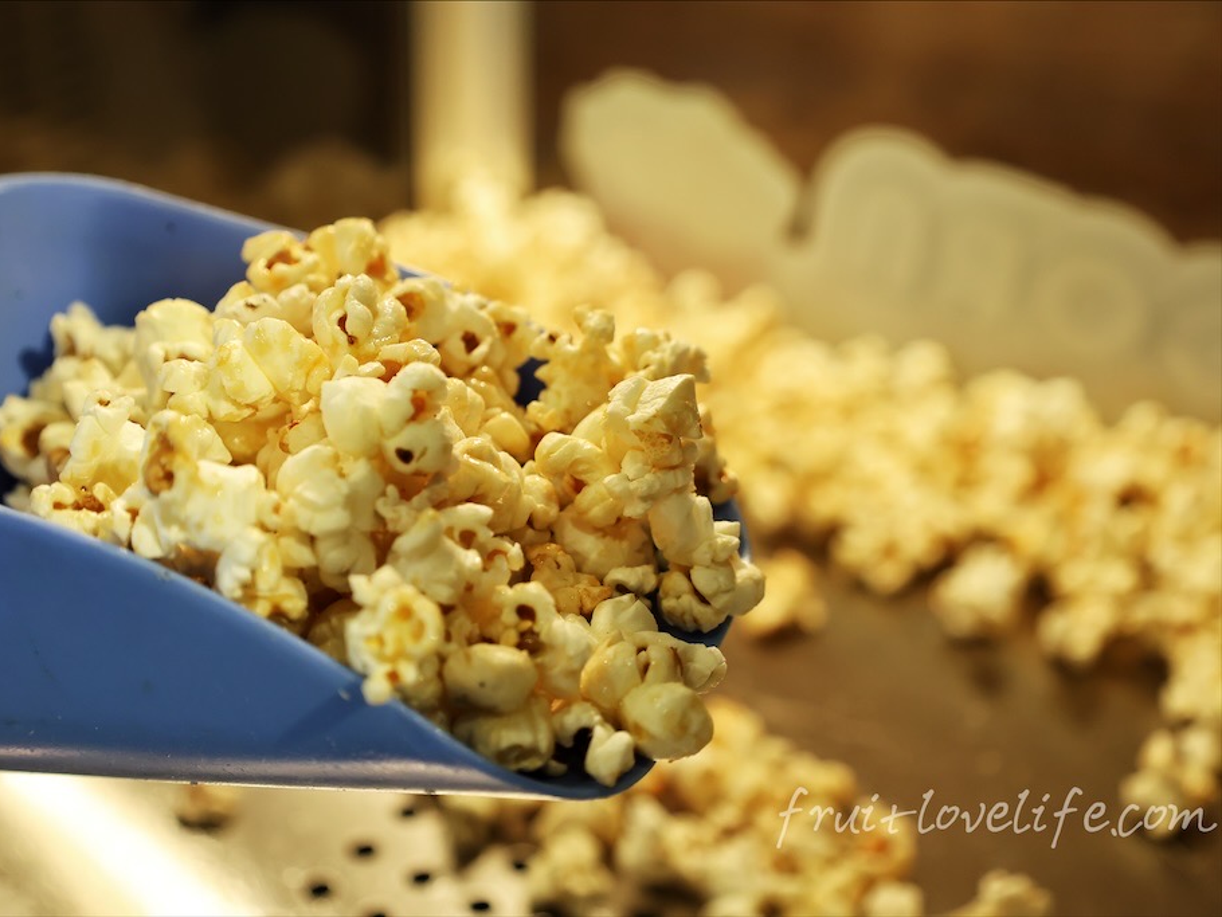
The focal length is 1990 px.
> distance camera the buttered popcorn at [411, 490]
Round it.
Looking through the camera, the buttered popcorn at [411, 490] is about 16 inches away.
